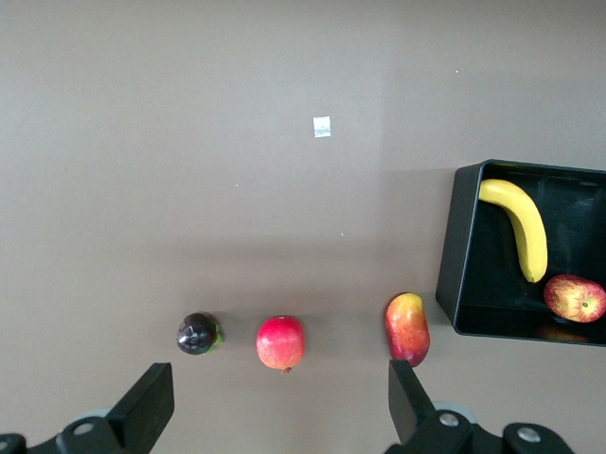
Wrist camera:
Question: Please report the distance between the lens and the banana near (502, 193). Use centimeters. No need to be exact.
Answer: Around 53 centimeters.

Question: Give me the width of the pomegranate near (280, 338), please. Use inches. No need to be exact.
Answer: My estimate is 3 inches.

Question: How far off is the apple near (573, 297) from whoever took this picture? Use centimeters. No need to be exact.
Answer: It's roughly 54 centimeters from the lens.

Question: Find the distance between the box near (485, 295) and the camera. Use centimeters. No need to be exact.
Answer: The depth is 60 centimeters.

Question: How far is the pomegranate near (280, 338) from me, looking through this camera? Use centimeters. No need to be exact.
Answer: It's roughly 55 centimeters from the lens.

